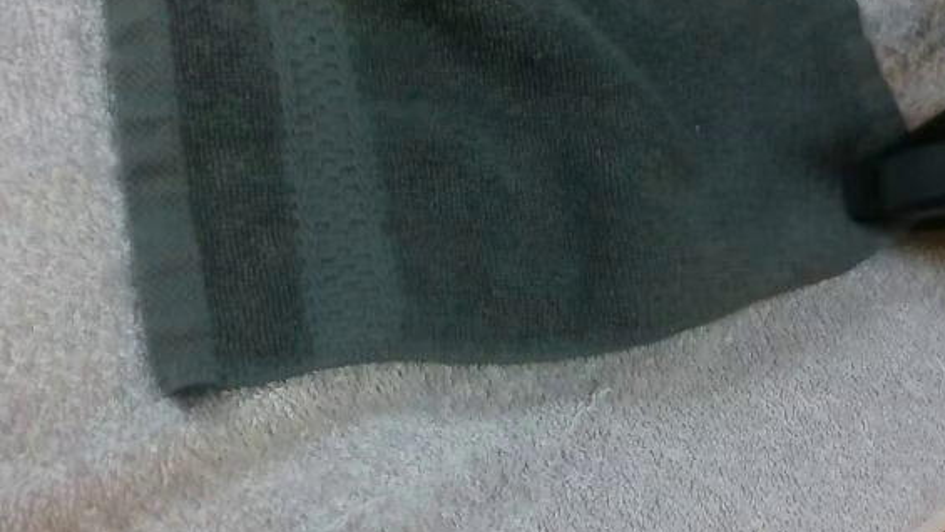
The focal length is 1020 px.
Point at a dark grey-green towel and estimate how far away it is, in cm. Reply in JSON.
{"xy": [447, 143], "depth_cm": 32.2}
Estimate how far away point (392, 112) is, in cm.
31.7
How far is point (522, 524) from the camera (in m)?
0.318
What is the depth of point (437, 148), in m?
0.321
